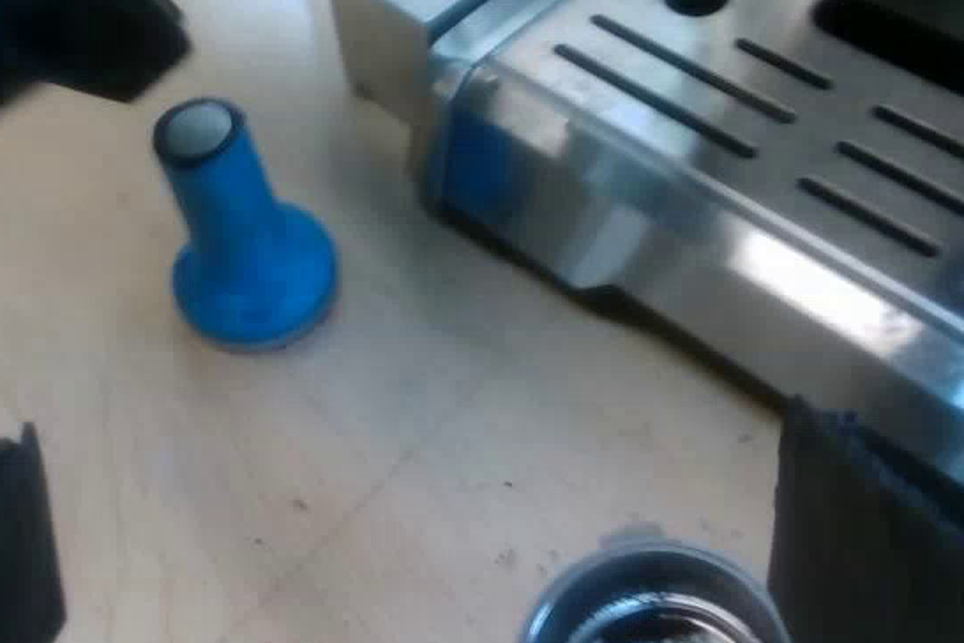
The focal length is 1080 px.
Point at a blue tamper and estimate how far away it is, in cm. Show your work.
Pixel: (255, 271)
Opposite edges: (156, 131), (298, 336)
Size in the image = √((298 - 156)² + (336 - 131)²) = 249 px
Real size ≈ 7.3 cm
Depth = focal length · real size / size in the image = 1080 · 7.3 / 249 = 31.7 cm
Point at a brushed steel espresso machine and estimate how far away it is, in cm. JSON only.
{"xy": [668, 62], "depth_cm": 29.0}
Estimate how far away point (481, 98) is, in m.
0.297
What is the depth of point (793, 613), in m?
0.107
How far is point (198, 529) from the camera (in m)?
0.288
